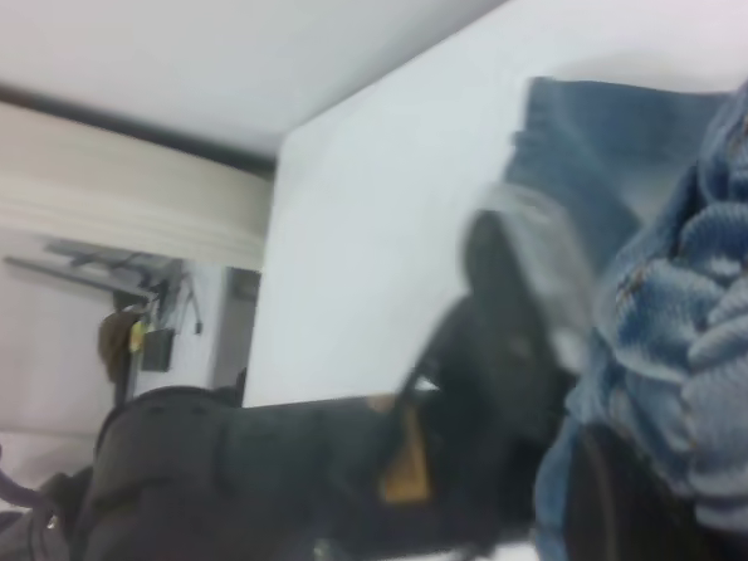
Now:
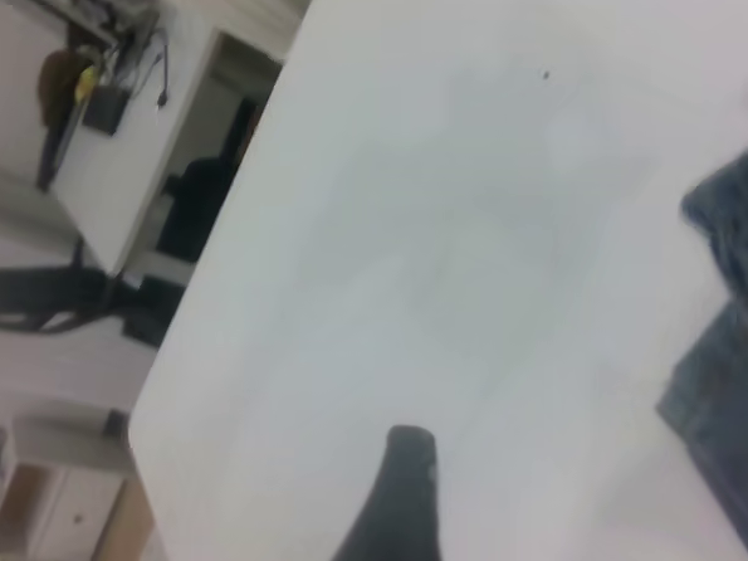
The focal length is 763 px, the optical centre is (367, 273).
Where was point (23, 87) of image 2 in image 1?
[86, 355]
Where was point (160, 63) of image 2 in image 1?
[191, 301]
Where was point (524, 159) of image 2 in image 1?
[385, 293]
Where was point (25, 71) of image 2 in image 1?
[85, 341]
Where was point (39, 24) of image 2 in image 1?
[89, 299]
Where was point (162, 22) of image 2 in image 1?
[186, 267]
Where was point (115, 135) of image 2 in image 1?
[169, 369]
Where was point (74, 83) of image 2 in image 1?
[128, 338]
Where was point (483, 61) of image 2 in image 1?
[358, 243]
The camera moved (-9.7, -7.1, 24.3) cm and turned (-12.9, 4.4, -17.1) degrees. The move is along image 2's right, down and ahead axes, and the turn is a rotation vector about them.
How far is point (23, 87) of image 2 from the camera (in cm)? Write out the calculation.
In image 1: (86, 355)
Lens distortion: small
Corrected for the turn = (86, 355) rotated by (12.9, -4.4, 17.1) degrees = (27, 85)
Parallax in x = 27 - 23 = 4 px, too small to triangulate
Depth ~ 249.8 cm
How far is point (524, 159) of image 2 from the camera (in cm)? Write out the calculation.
In image 1: (385, 293)
Lens distortion: small
Corrected for the turn = (385, 293) rotated by (12.9, -4.4, 17.1) degrees = (346, 117)
Parallax in x = 346 - 524 = -178 px
Pixels from centre = 346 - 367 = -21 px
Depth = (focal length * move right - pixels from centre * move ahead) / parallax = (763 * (-9.7) - (-21) * 24.3) / (-178) = (-7401.1 - (-510.3)) / (-178) = -6890.8 / (-178) = 38.7 cm
